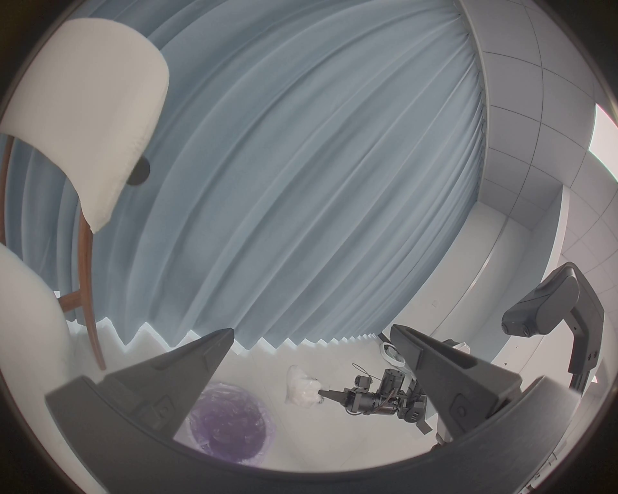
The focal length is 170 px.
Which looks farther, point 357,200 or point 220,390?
point 357,200

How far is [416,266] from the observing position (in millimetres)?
1475

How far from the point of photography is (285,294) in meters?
0.690

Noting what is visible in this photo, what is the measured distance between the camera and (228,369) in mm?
628

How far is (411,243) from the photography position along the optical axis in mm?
1115

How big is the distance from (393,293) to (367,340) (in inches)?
33.90

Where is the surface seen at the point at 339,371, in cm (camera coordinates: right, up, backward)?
(23.4, -95.5, -109.9)

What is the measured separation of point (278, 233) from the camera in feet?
1.766

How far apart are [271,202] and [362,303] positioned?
1061 millimetres

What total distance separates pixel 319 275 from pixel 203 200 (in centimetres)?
59.6

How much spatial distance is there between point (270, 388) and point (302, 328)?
41.8 cm

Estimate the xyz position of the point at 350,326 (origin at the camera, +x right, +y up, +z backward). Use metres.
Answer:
(0.376, -0.715, -1.407)

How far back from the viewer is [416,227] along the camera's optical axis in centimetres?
102.6

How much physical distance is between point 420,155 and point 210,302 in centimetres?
117.6

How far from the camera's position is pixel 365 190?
0.616 metres

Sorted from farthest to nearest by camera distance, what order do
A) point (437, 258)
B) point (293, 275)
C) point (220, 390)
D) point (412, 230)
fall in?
point (437, 258)
point (412, 230)
point (293, 275)
point (220, 390)

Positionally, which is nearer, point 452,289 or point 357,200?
point 357,200

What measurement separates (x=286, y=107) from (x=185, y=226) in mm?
429

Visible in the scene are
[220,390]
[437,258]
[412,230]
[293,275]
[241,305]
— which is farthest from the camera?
[437,258]

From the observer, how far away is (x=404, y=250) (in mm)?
1110

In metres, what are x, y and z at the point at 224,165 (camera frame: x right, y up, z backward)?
(-0.221, 0.215, -0.382)

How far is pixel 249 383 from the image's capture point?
63.1 cm

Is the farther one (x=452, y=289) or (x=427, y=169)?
(x=452, y=289)
